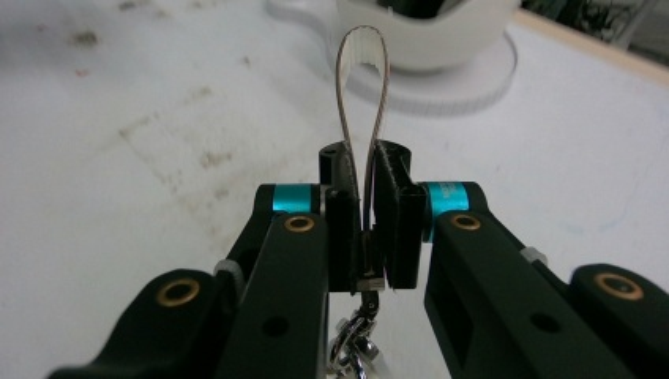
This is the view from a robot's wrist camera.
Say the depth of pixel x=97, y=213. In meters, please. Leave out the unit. 0.204
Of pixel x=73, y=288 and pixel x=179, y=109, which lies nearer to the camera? pixel x=73, y=288
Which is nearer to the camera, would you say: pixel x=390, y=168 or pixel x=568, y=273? pixel x=390, y=168
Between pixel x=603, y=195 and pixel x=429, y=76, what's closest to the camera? pixel x=603, y=195
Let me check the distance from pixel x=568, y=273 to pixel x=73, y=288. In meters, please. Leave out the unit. 0.267
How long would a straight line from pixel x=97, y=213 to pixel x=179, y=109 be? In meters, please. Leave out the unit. 0.098
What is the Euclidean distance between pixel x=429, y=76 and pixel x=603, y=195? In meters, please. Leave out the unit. 0.145
